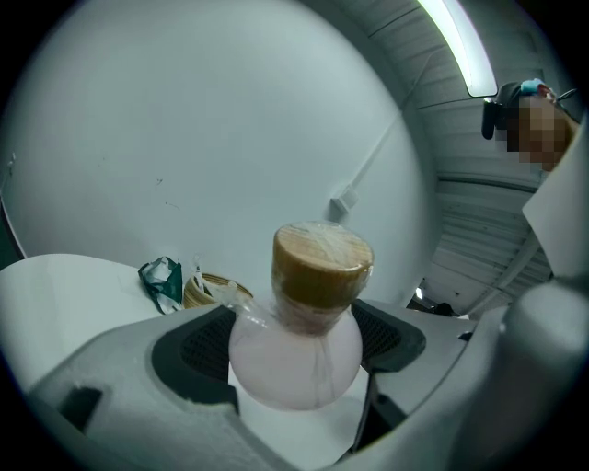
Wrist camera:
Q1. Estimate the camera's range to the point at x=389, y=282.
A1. It's about 954 millimeters away.

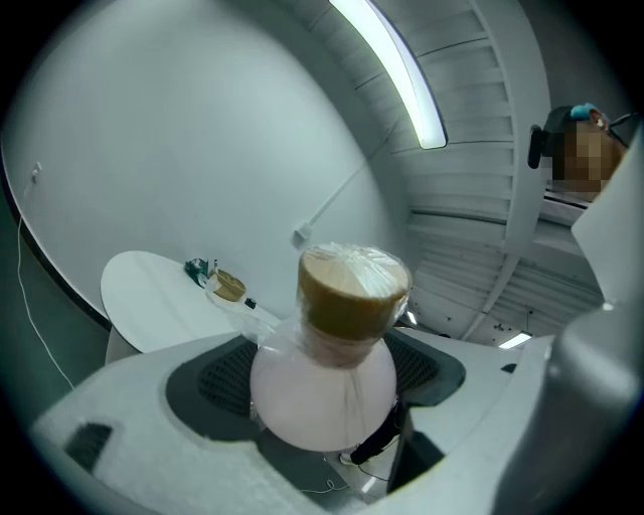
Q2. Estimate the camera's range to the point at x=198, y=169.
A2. It's about 575 millimeters away.

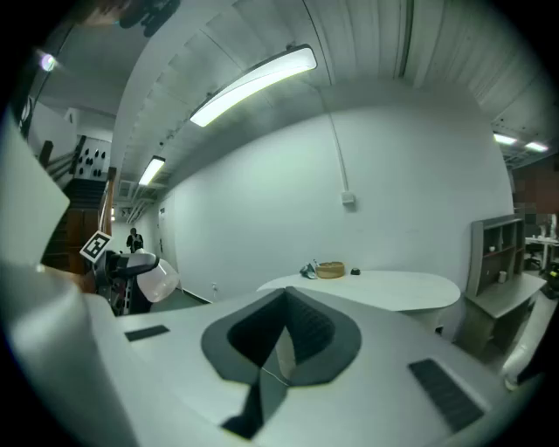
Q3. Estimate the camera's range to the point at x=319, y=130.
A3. It's about 1049 millimeters away.

